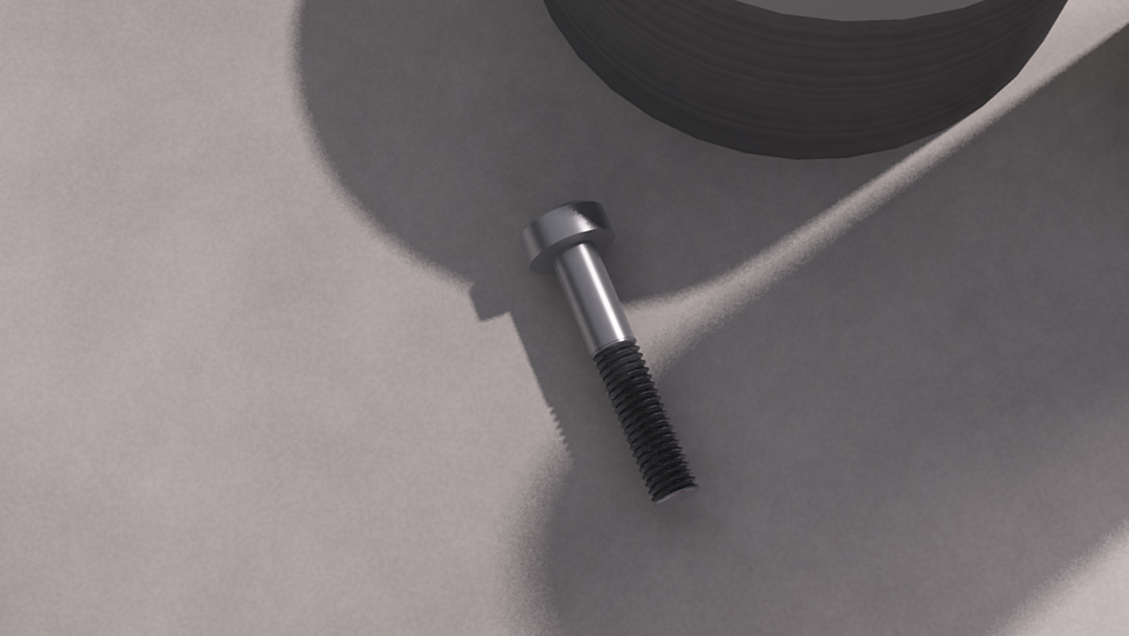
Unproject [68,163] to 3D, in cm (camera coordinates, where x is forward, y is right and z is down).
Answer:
(26.8, -8.6, -2.7)

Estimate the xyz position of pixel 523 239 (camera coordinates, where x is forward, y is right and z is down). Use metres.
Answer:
(0.252, -0.007, -0.013)

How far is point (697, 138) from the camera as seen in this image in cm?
26.9

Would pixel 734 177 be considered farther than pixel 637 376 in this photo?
Yes

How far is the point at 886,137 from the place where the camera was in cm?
26.3

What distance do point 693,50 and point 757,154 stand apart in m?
0.032

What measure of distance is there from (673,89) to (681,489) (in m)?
0.067

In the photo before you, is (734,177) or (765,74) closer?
(765,74)

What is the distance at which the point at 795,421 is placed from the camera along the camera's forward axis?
0.831ft

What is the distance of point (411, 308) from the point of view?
0.852 ft

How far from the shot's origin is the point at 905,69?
23.9 cm

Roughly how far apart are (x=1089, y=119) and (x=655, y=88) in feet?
0.254

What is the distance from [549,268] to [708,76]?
0.041 m

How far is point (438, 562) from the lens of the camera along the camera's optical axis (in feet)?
0.807

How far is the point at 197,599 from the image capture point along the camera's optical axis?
0.801 feet

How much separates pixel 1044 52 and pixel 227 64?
0.475 feet

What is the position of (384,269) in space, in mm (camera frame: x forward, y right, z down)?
(262, -30, -8)

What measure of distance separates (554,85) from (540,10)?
0.59 inches

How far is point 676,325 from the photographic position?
0.849 feet

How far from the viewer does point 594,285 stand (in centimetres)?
24.9
